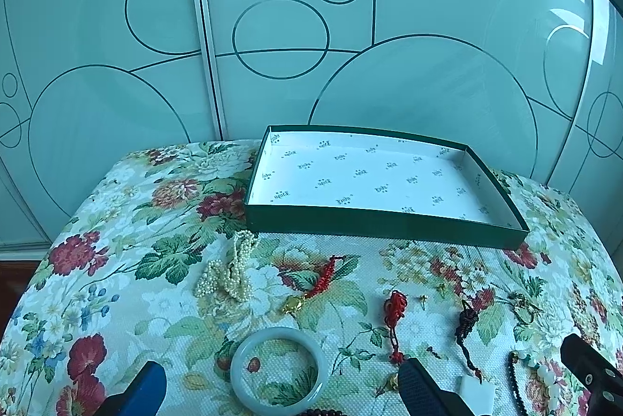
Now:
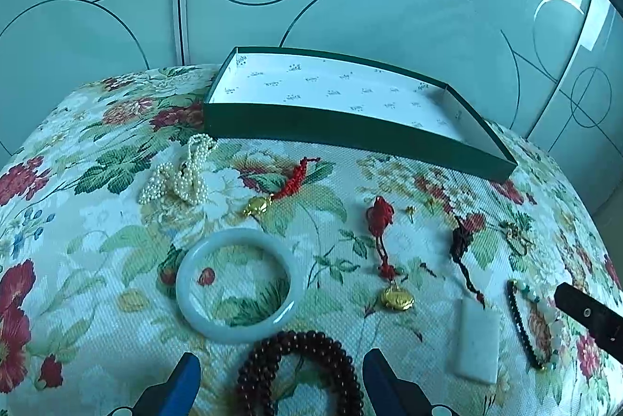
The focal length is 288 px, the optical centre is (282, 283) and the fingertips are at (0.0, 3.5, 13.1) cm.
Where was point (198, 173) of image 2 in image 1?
[244, 271]
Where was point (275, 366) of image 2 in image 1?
out of view
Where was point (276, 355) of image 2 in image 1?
out of view
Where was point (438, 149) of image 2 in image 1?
[453, 231]
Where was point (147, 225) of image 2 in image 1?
[204, 317]
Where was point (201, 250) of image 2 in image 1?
[249, 343]
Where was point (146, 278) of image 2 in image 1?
[205, 363]
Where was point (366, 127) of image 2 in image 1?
[387, 219]
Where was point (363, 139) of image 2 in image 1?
[386, 229]
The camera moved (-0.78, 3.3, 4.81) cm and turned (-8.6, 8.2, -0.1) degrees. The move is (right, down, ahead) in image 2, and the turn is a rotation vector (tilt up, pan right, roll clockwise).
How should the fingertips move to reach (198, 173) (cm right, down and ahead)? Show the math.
Same point in image 1: (244, 271)
Lens distortion: too large to triangulate
Depth ≈ 19.1 cm
Right of the camera ≈ -6.1 cm
Down from the camera ≈ -8.0 cm
Offset = (right, down, depth) − fingertips = (-6.1, -8.0, 19.1) − (0.0, 3.5, 13.1) = (-6.1, -11.5, 6.0) cm
Would closing now pinch that exact spot? no
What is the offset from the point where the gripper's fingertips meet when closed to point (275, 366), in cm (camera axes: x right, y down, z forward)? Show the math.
Same point in image 1: out of view, so can't triangulate
Depth ≈ 13.5 cm
Right of the camera = (x − centre x) × depth / focal length = (275 − 282) × 13.5 / 288 = -0.3 cm
Down from the camera = (y − centre y) × depth / focal length = (366 − 283) × 13.5 / 288 = 3.9 cm
Offset = (right, down, depth) − fingertips = (-0.3, 3.9, 13.5) − (0.0, 3.5, 13.1) = (-0.3, 0.4, 0.4) cm
Would closing now pinch that exact spot? yes
